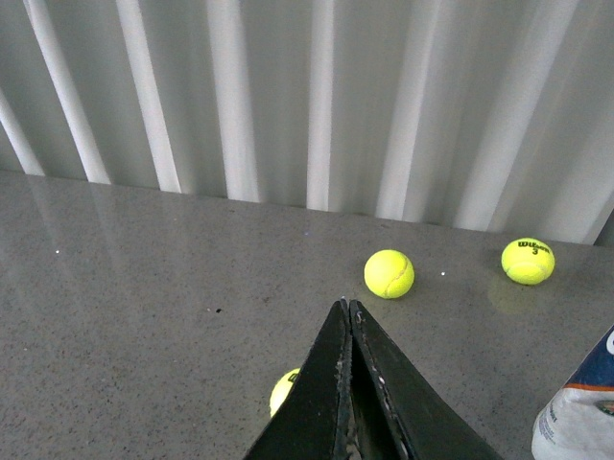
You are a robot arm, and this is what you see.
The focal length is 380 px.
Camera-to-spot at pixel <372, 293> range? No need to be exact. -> 54 cm
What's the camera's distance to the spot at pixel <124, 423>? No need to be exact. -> 38 cm
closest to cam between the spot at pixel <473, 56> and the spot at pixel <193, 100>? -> The spot at pixel <473, 56>
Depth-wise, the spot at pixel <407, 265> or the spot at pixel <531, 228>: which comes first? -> The spot at pixel <407, 265>
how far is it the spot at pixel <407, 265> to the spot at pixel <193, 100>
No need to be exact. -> 46 cm
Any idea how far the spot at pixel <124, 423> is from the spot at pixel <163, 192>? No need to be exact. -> 50 cm
